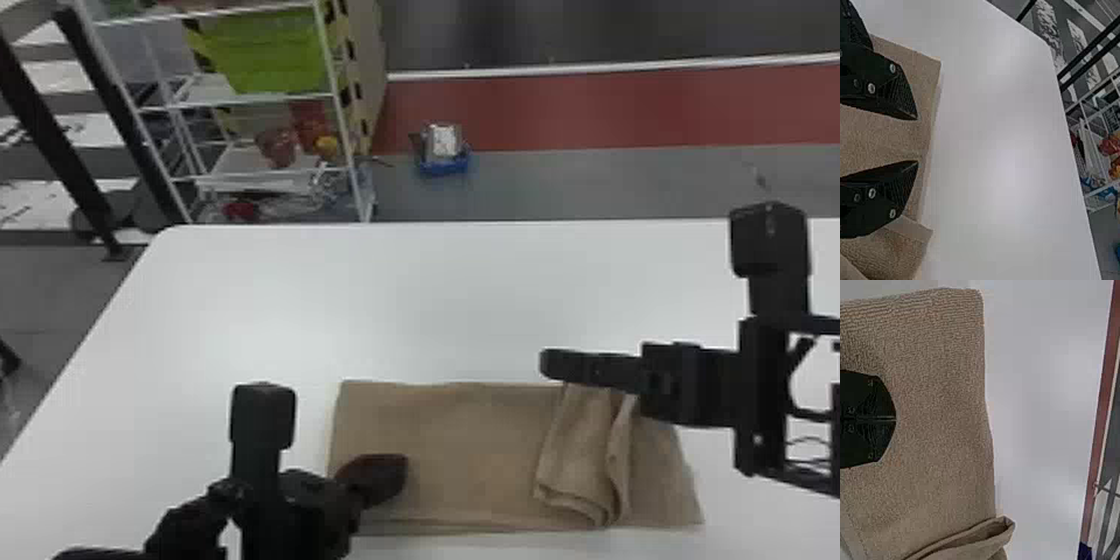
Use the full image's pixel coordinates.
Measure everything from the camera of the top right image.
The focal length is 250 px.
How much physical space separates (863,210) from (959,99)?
1.108 feet

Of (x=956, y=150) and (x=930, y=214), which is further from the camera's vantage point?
(x=956, y=150)

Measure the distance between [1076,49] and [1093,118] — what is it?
6.694ft

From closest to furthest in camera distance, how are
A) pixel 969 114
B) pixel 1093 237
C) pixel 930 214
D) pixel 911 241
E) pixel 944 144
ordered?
pixel 911 241, pixel 930 214, pixel 944 144, pixel 969 114, pixel 1093 237

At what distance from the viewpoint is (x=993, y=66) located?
1.922ft

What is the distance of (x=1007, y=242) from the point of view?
36.1 cm

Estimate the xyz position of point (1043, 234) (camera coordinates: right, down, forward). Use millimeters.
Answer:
(104, 153, 404)

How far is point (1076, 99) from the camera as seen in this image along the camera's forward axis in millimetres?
2745

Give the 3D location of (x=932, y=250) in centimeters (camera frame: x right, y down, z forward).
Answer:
(-5.5, 13.0, 30.4)

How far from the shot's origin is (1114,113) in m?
2.40

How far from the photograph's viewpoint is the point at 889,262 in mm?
265

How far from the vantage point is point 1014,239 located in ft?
1.21

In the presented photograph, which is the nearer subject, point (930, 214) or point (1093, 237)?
point (930, 214)

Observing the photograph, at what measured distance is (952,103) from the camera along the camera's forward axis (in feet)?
1.48

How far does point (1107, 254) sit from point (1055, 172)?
1.59m

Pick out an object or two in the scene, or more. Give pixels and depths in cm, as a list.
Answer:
- towel [870, 137]: 32.2 cm

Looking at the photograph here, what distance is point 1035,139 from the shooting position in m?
0.52

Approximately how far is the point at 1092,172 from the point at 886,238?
178.8 centimetres
